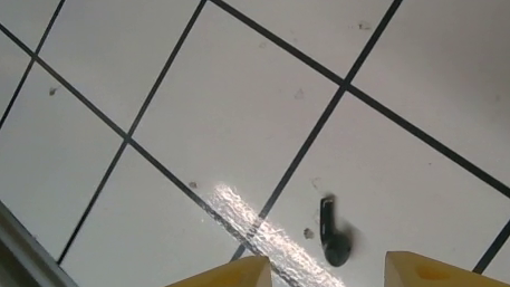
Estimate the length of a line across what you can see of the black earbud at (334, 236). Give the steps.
True size ≈ 3.2 cm
Edges: (322, 199), (343, 262)
Size in pixels = √((343 - 322)² + (262 - 199)²) = 66 px
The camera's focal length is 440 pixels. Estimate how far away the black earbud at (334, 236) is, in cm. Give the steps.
Distance from the camera = focal length × true size / size in pixels = 440 × 3.2 / 66 = 21.3 cm
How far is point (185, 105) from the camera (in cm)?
25.5
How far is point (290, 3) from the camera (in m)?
0.236
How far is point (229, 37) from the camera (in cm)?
24.8
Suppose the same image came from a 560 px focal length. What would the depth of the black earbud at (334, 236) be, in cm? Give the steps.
Distance from the camera = focal length × true size / size in pixels = 560 × 3.2 / 66 = 27.2 cm
